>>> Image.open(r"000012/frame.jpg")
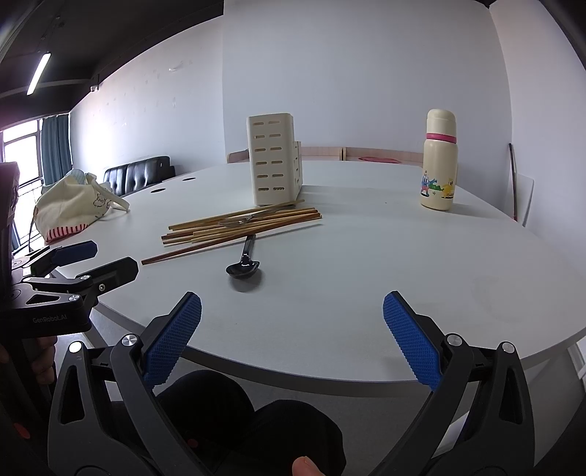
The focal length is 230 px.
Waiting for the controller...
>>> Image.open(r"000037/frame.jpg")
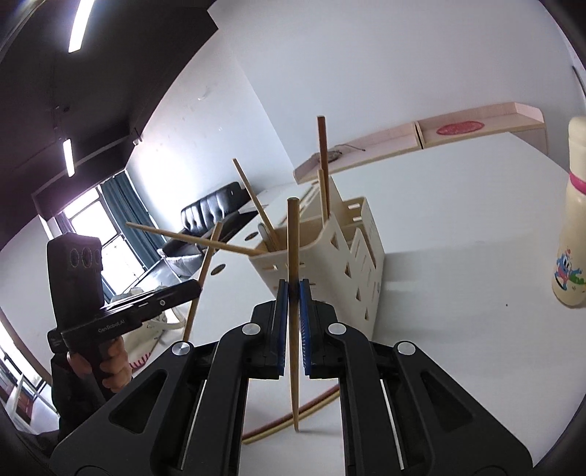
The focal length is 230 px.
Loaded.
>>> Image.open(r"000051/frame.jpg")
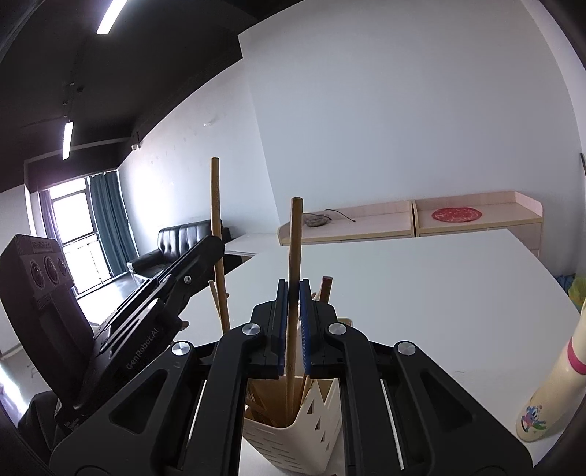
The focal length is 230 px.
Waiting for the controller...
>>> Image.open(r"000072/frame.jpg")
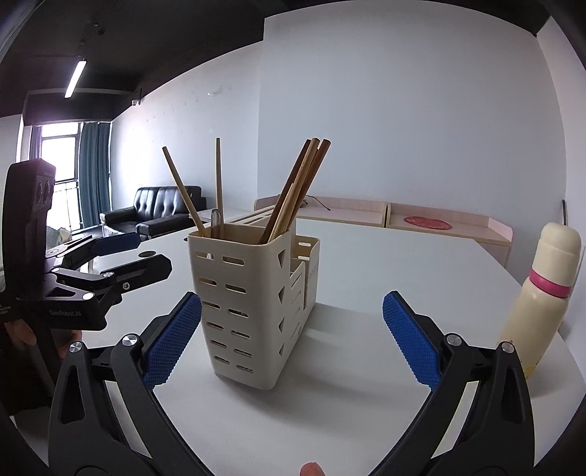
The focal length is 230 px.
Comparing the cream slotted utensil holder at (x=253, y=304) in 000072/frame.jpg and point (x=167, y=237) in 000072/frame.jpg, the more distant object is point (x=167, y=237) in 000072/frame.jpg.
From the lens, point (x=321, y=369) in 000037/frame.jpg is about 0.065 meters away.
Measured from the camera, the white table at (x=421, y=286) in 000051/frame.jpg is 0.512 meters away.
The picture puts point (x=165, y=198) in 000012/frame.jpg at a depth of 0.547 meters.
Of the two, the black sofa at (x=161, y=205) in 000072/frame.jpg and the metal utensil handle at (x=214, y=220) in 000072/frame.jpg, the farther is the black sofa.
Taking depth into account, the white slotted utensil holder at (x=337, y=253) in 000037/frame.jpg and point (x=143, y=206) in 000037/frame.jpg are 5.736 meters apart.
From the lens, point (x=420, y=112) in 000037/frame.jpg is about 1.123 meters away.
